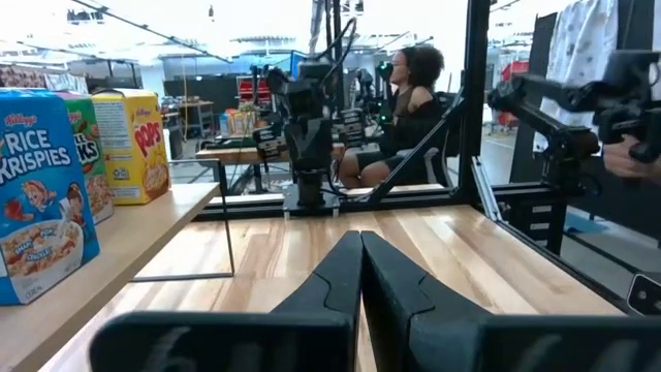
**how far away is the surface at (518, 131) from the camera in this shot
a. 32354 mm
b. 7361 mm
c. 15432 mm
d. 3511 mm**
d.

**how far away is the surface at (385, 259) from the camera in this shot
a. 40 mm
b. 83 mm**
b.

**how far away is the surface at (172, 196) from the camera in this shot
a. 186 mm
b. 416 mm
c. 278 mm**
b.

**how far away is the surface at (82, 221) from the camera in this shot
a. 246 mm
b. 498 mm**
a.

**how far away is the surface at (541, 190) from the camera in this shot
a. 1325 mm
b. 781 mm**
b.

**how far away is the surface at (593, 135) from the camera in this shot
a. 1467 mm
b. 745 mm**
b.

